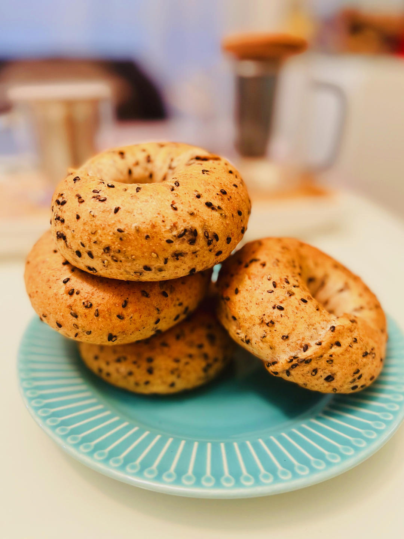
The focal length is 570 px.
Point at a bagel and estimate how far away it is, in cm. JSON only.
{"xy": [149, 212], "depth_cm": 27.9}
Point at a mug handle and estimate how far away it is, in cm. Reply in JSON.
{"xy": [339, 123], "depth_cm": 65.5}
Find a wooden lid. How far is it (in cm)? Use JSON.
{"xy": [263, 46], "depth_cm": 56.1}
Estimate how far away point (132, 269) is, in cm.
28.3
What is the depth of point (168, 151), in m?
0.330
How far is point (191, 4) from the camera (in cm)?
84.9
